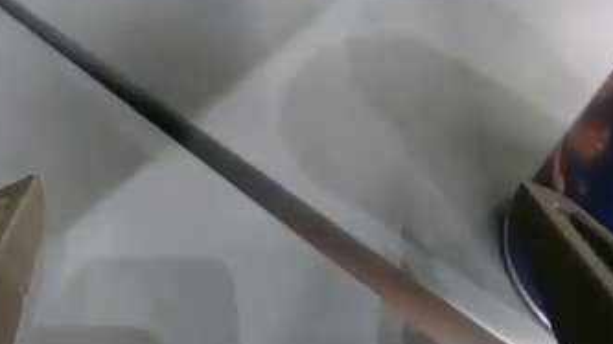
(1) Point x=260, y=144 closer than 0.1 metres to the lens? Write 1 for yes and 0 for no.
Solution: 0
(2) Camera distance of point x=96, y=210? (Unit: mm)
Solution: Looks like 183 millimetres.
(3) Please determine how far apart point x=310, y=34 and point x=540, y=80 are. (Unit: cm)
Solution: About 8.5 centimetres, straight-line.
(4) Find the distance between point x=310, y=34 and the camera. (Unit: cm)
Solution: About 23.6 centimetres from the camera.
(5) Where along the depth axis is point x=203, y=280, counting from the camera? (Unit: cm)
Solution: Close to 17.5 centimetres.
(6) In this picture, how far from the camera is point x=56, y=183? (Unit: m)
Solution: About 0.186 metres.
